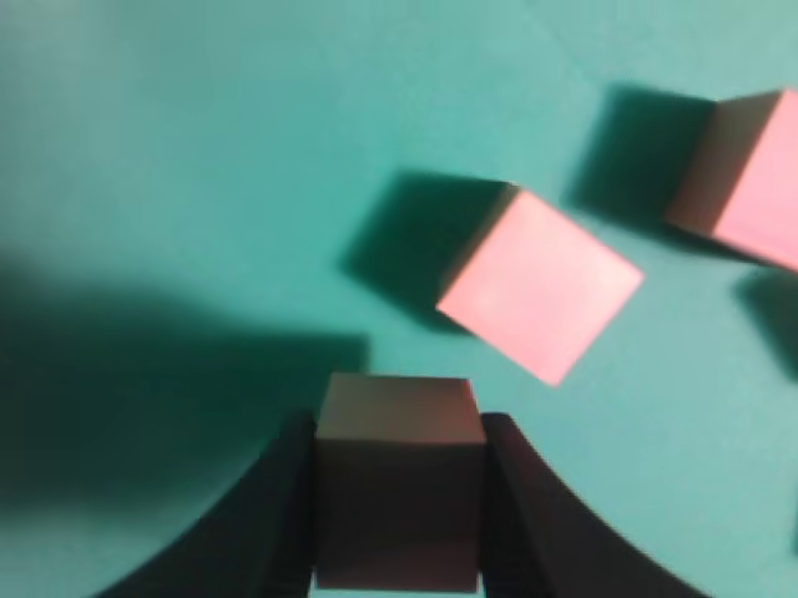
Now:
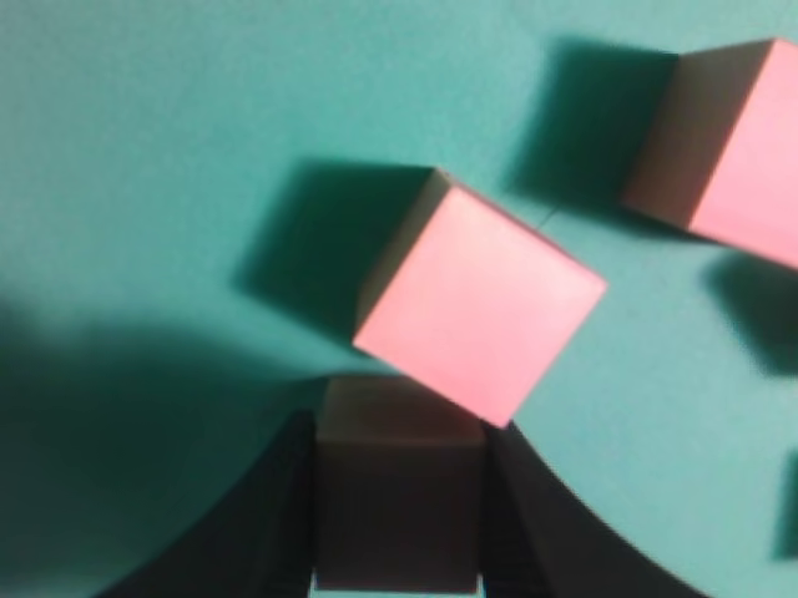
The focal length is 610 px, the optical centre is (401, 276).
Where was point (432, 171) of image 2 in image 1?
[505, 184]
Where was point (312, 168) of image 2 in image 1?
[408, 178]
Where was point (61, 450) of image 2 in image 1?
[188, 394]
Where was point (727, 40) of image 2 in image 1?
[757, 92]
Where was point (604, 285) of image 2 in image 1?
[641, 276]
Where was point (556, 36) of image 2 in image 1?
[613, 83]
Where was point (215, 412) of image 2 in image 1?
[312, 373]
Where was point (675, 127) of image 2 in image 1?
[708, 158]
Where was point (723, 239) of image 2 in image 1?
[743, 246]
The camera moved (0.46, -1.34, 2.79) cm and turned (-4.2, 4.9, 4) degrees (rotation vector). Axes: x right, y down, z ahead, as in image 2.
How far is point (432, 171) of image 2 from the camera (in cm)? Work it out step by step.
Match in image 1: (505, 184)
Lens distortion: small
Without the rotation = (505, 184) rotated by (4.2, -4.9, -4) degrees = (445, 134)
Disparity in y = 134 - 171 = -37 px
Pixels from centre = 134 - 276 = -142 px
Depth = (focal length * move down - pixels from centre * move ahead) / disparity = (610 * (-1.34) - (-142) * 2.79) / (-37) = (-817.4 - (-396.18)) / (-37) = -421.22 / (-37) = 11.4 cm
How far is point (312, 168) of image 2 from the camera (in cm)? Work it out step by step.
Match in image 1: (408, 178)
Lens distortion: small
Without the rotation = (408, 178) rotated by (4.2, -4.9, -4) degrees = (347, 133)
Disparity in x = 347 - 312 = 35 px
Pixels from centre = 347 - 401 = -54 px
Depth = (focal length * move right - pixels from centre * move ahead) / disparity = (610 * 0.46 - (-54) * 2.79) / 35 = (280.6 - (-150.66)) / 35 = 431.26 / 35 = 12.3 cm
